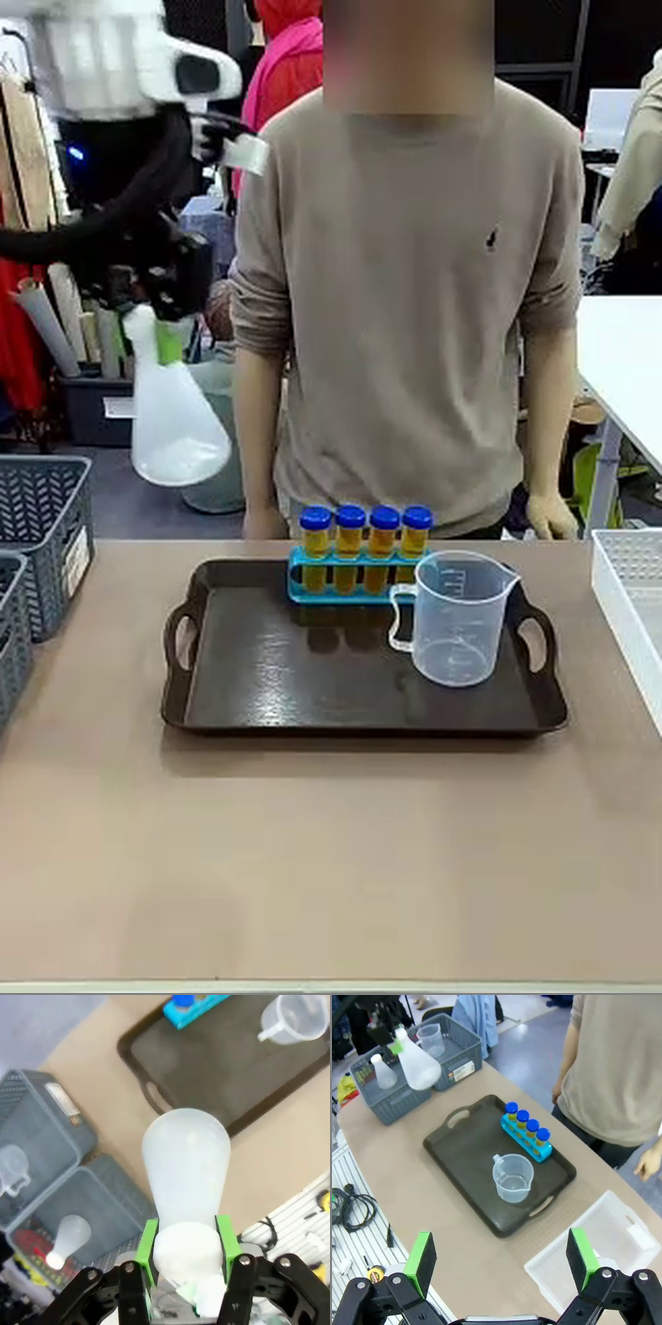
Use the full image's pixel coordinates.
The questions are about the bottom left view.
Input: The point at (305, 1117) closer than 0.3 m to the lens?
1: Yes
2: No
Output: 2
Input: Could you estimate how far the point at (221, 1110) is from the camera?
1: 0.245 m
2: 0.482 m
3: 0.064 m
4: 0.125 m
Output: 2
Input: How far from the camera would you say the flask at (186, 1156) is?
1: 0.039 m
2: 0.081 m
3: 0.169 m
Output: 3
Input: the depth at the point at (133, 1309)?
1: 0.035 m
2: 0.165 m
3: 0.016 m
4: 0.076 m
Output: 4
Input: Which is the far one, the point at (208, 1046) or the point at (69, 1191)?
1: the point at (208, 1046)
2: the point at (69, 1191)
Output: 2
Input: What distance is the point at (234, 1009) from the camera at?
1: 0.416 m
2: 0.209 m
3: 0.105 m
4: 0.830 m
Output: 1
